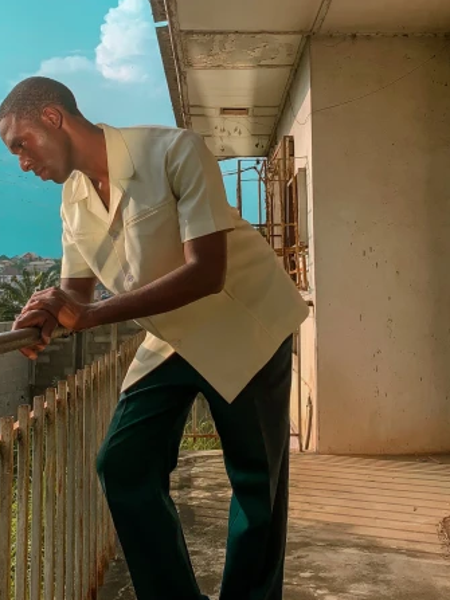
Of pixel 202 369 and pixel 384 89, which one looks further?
pixel 384 89

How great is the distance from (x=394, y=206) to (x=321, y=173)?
52 cm

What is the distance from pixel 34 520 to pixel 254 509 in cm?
49

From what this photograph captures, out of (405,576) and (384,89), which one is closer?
(405,576)

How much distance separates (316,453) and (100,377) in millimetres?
2686

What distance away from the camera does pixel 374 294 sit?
472 centimetres

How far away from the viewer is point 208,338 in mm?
1615

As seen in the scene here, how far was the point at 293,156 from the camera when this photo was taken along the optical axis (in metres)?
5.74

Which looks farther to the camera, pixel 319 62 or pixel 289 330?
pixel 319 62

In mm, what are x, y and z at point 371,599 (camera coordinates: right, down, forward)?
(463, 941, 2373)

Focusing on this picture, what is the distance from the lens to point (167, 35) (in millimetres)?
4839

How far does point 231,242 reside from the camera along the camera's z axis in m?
1.69

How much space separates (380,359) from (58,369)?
313 inches

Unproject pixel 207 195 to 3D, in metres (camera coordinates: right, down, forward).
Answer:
(-0.04, -0.22, 1.50)

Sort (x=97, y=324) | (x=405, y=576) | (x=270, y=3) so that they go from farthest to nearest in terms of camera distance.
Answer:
(x=270, y=3)
(x=405, y=576)
(x=97, y=324)

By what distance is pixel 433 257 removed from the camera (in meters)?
4.69

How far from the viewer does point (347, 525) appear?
3.17 m

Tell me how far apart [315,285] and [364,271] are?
0.34 m

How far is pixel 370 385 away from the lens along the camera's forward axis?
473cm

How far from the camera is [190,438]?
640 cm

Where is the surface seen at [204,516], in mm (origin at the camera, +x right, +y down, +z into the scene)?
(-87, 923, 3188)

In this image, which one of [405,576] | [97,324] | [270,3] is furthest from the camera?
[270,3]

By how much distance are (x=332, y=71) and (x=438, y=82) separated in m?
0.71
